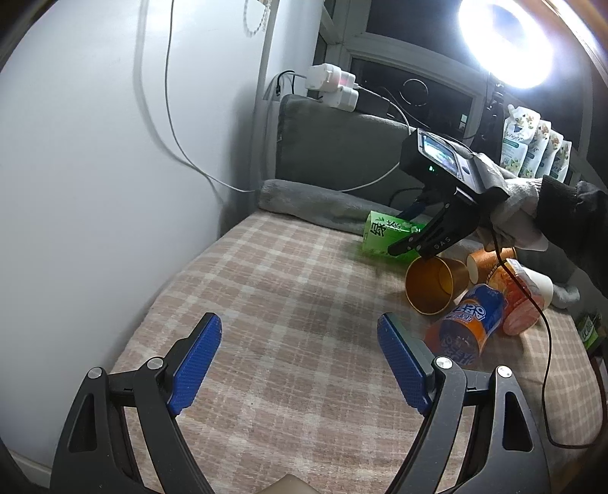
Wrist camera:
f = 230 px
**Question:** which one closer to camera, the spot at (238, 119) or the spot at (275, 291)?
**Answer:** The spot at (275, 291)

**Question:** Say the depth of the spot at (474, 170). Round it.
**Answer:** Approximately 19 cm

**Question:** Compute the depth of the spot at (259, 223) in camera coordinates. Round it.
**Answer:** Approximately 36 cm

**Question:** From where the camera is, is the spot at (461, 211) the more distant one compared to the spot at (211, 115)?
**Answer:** No

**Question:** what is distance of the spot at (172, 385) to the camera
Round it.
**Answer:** Approximately 6 cm

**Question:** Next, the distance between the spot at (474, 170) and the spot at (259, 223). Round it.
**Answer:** Approximately 31 cm

